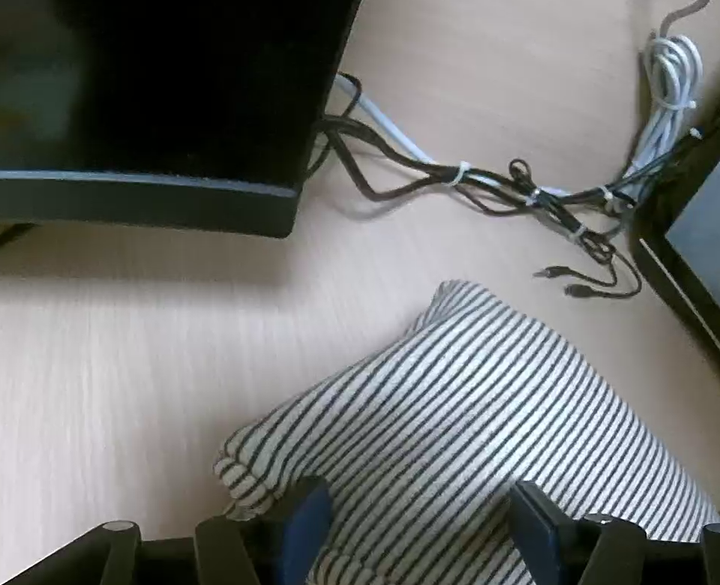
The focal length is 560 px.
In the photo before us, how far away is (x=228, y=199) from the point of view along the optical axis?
6.11 inches

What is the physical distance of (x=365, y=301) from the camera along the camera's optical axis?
29.4cm

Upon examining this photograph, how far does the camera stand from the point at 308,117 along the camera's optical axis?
0.15 m

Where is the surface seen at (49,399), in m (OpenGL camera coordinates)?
(-0.120, -0.037, -0.189)

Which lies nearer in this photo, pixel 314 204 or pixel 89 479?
pixel 89 479

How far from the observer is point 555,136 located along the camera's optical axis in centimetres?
43.3

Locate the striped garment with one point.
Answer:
(460,403)

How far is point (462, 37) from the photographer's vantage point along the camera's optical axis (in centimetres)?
35.4

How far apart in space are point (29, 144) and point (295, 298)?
0.17 m

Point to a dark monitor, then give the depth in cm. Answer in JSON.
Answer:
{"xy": [78, 27], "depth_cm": 11.4}

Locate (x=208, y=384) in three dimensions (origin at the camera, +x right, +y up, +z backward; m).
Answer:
(-0.063, -0.036, -0.222)

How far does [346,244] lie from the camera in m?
0.33

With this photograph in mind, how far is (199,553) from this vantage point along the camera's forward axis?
0.09 m

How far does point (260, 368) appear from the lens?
23.8cm

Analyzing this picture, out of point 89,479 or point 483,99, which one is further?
point 483,99

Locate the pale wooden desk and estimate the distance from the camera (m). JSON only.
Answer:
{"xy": [40, 403], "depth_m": 0.186}

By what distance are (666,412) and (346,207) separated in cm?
24.5

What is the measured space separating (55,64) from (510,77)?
34.3cm

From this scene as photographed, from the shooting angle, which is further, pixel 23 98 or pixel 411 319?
pixel 411 319

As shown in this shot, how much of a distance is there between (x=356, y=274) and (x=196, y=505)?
0.16 metres
